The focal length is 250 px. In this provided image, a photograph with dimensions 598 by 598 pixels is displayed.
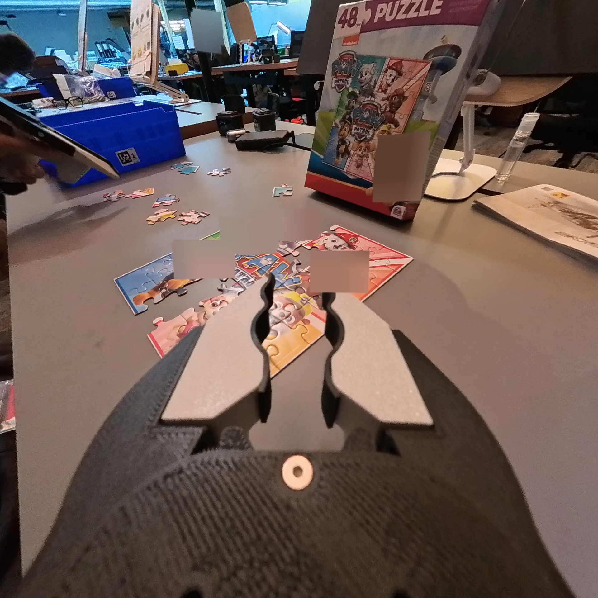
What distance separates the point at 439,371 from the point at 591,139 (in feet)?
7.077

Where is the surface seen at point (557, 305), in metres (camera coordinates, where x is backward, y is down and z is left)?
(-0.224, 0.005, -0.232)

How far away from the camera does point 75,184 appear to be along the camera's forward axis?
536 millimetres

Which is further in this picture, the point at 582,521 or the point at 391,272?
the point at 391,272

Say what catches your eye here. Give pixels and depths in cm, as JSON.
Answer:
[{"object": "partly assembled picture puzzle", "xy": [385, 258], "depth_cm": 28.8}, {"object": "booklet", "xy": [543, 220], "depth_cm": 31.1}, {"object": "puzzle box", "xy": [382, 106], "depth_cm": 30.4}, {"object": "spray bottle", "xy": [517, 145], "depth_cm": 38.1}]

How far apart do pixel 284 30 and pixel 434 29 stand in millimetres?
6580

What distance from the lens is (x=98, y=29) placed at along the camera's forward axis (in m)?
4.433

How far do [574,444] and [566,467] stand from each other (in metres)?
0.017

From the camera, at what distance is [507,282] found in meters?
0.249

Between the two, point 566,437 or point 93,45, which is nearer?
point 566,437

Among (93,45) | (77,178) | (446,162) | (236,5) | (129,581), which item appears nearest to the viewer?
(129,581)

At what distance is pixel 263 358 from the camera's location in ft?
0.263

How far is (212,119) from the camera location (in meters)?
0.829

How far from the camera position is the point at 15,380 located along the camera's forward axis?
20.9 centimetres

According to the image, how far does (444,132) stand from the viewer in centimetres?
28.3

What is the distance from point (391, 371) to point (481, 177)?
0.495 metres

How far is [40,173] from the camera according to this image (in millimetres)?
394

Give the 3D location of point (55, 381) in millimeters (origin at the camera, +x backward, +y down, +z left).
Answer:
(-206, 68, 199)
